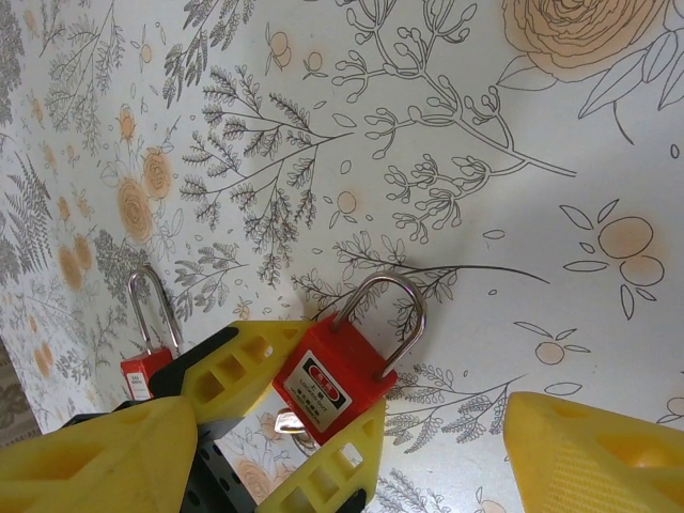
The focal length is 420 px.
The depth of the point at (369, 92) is 15 cm.
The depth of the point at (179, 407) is 8 cm.
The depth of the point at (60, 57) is 28 cm.
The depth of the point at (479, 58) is 12 cm.
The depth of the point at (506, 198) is 13 cm.
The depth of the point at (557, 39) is 11 cm.
